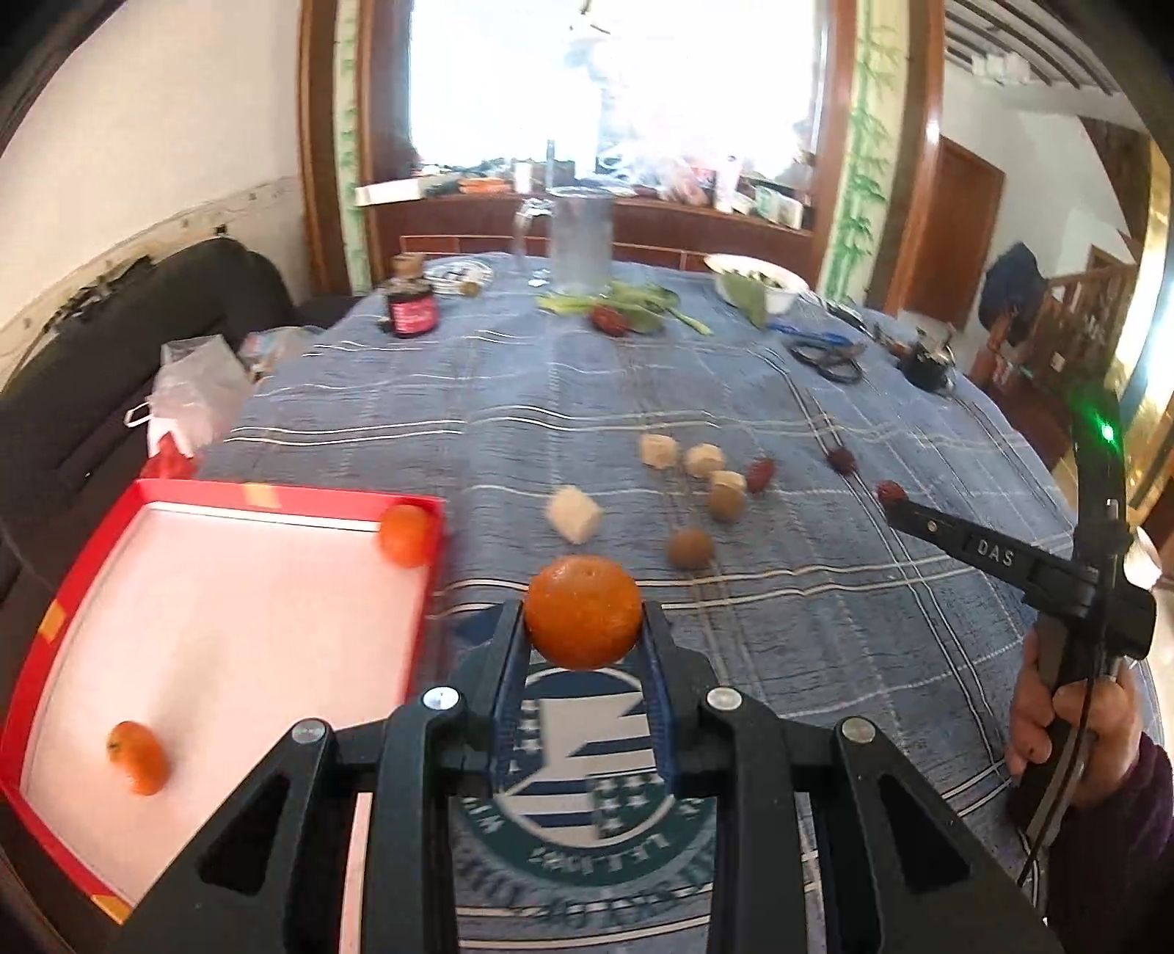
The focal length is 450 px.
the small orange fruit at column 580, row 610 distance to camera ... 106 millimeters
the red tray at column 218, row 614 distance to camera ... 181 millimeters
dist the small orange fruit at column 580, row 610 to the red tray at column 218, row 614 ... 215 millimeters
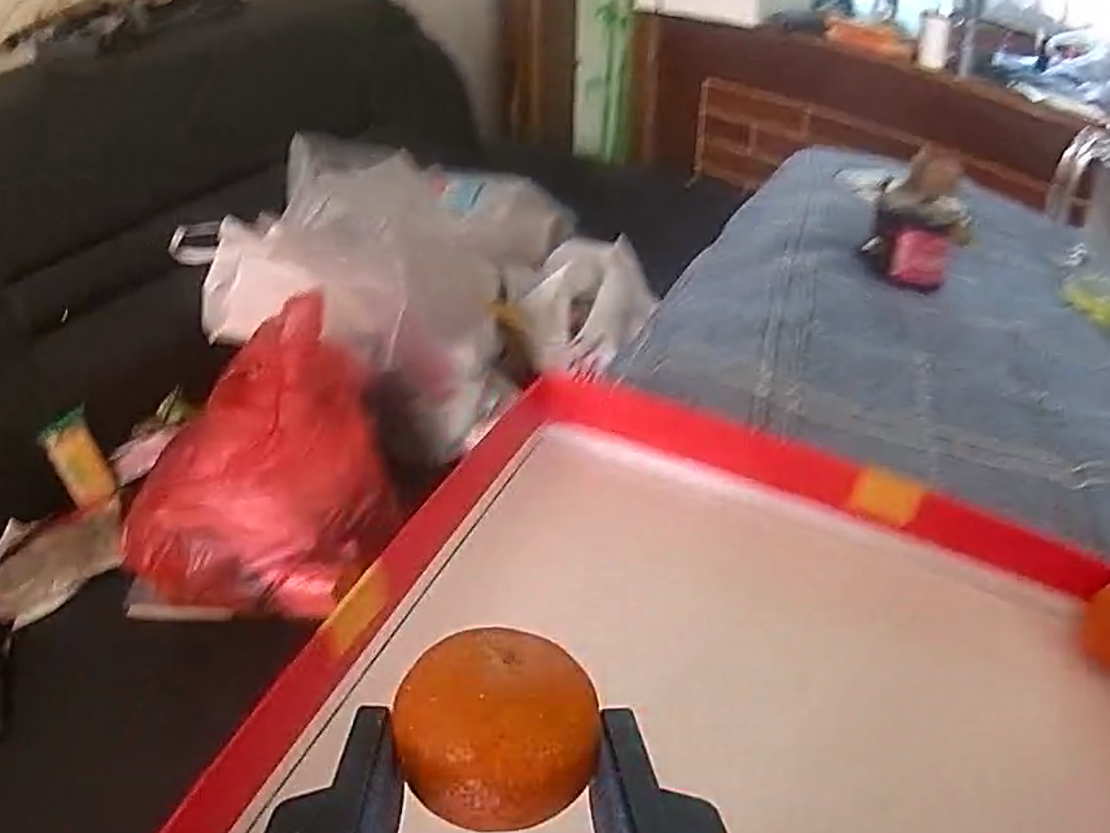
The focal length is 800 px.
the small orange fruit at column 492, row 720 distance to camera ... 105 millimeters
